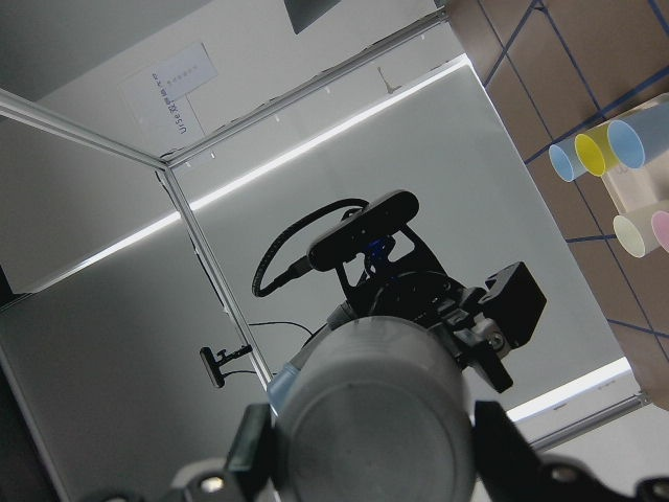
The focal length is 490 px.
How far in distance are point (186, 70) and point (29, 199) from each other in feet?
3.66

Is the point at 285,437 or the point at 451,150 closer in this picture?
the point at 285,437

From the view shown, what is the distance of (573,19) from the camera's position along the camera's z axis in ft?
2.62

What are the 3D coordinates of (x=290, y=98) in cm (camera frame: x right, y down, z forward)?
(-13.4, -43.6, 139.3)

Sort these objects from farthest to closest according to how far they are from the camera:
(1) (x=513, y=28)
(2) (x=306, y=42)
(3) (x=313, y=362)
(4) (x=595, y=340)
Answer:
(2) (x=306, y=42), (4) (x=595, y=340), (1) (x=513, y=28), (3) (x=313, y=362)

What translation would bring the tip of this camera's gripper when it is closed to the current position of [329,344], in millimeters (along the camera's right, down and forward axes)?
(-14, -24, 15)

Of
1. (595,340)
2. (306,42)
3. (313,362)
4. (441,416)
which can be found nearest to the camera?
(441,416)

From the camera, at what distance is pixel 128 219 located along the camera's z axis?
102.65 inches

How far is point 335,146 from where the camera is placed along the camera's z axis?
2467 millimetres

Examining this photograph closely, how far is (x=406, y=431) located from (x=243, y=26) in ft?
9.19

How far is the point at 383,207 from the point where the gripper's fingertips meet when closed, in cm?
20.3

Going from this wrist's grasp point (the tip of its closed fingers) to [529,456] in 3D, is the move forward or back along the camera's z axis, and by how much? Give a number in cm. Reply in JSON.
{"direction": "back", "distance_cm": 4.3}

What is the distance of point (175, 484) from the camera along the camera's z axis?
4.43 inches

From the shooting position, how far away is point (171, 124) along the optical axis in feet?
8.66

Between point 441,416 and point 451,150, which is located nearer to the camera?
point 441,416

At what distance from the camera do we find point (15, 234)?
267.3 centimetres

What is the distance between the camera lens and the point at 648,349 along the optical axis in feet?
3.78

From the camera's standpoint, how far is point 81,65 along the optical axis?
268.4 centimetres

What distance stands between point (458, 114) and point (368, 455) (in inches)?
96.20

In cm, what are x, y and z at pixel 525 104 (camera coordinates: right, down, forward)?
(44.3, -34.5, 114.1)

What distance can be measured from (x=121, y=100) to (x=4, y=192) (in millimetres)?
828

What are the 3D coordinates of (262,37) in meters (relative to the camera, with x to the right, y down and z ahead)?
(-0.392, -1.137, 2.582)

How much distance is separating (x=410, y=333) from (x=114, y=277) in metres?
2.71

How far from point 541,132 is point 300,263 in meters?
0.94

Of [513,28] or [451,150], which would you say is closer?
[513,28]

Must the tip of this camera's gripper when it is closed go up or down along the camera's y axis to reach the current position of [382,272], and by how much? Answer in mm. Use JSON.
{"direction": "up", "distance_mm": 42}

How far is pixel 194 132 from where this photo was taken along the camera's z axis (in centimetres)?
262.6
